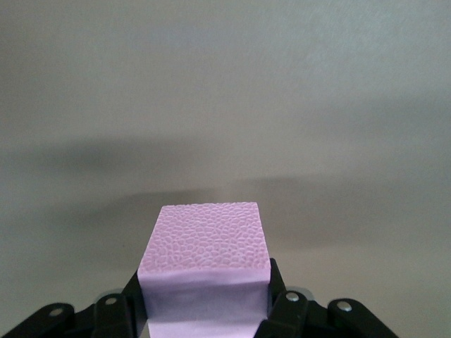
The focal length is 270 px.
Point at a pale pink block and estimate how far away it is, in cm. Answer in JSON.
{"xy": [204, 271], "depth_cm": 11.5}
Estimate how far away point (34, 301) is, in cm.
30.1
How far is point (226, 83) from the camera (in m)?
0.235
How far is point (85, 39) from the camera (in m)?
0.226
